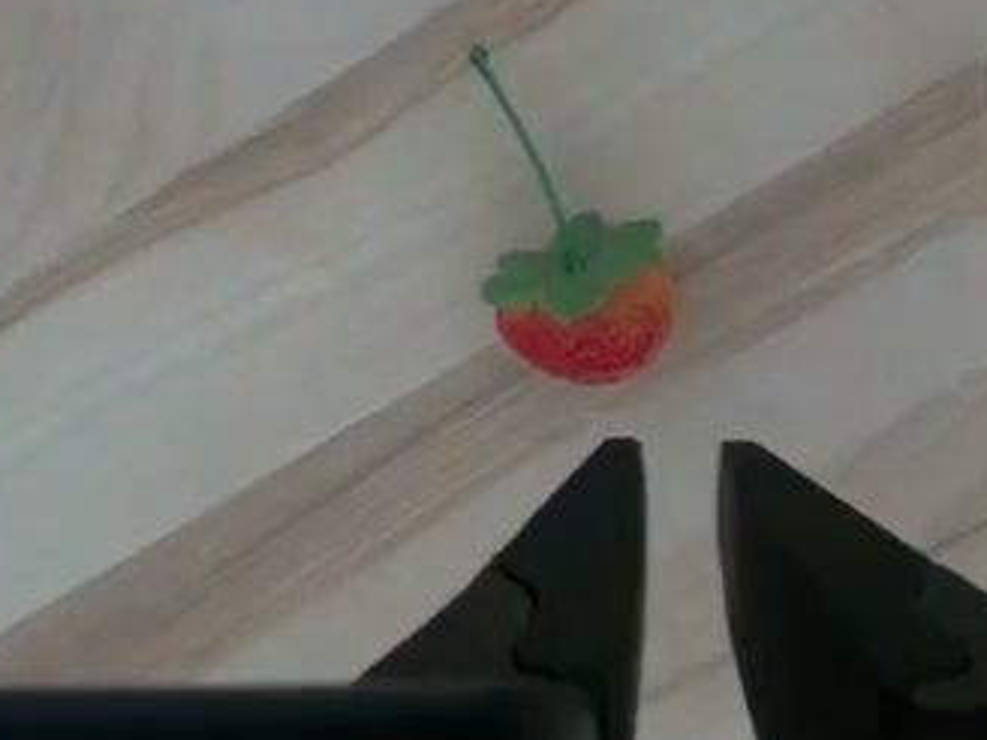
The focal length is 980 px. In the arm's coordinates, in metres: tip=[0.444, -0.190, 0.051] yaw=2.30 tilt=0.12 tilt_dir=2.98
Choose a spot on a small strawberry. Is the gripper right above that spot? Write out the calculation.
Small strawberry: at (579, 293)
Where the gripper would land: (645, 382)
Offset right in the image: about -0.010 m
Offset up in the image: about 0.014 m
Image right, in the arm's axes = (cos(yaw), sin(yaw)) = (cos(2.30), sin(2.30)) = (-0.666, 0.746)
Image up, in the arm's axes = (-sin(yaw), cos(yaw)) = (-0.746, -0.666)
Move = offset right * image right + offset up * image up = -0.010 * (-0.666, 0.746) + 0.014 * (-0.746, -0.666) = (-0.004, -0.017) m
Target = tip + move = (0.444, -0.190) + (-0.004, -0.017) = (0.440, -0.207) m
Distance to move = sqrt((-0.004)^2 + (-0.017)^2) = 0.017 m
Lined up (within 0.02 m)? 0.017 < 0.02, so yes
